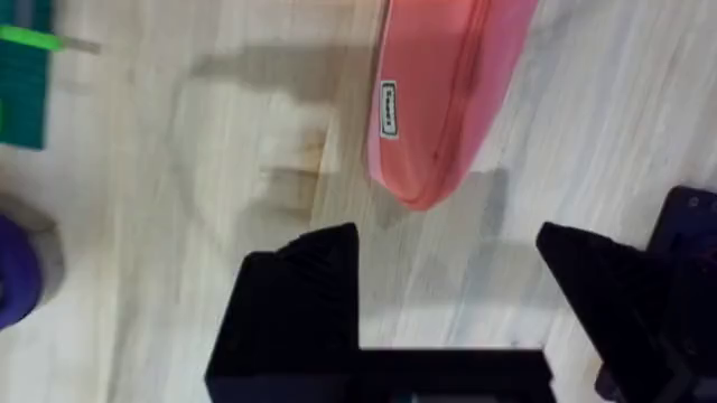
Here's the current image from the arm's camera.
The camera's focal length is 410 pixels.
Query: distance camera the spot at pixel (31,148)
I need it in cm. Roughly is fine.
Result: 30cm
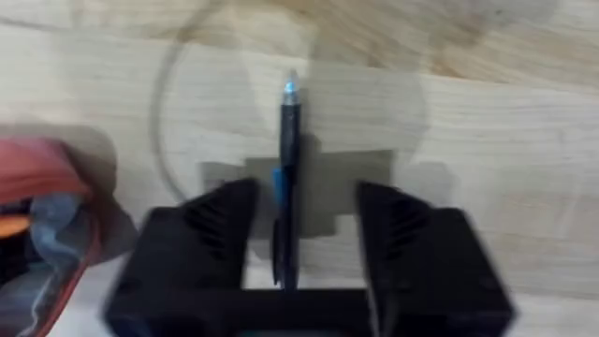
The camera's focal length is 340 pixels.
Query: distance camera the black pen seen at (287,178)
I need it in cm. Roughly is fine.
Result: 20cm
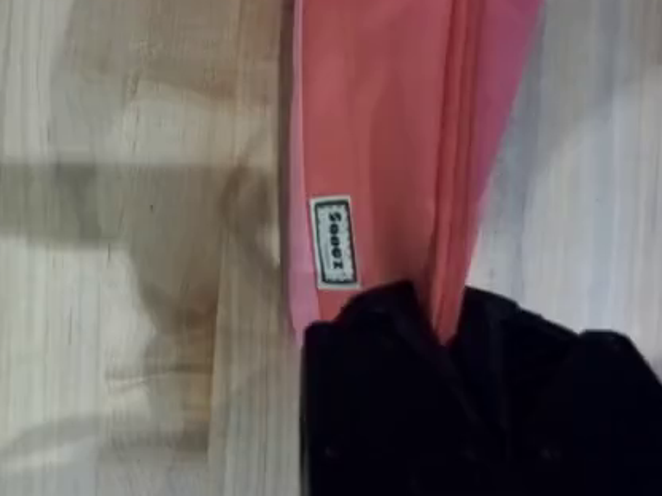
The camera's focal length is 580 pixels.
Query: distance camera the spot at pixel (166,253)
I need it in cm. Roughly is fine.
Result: 25cm
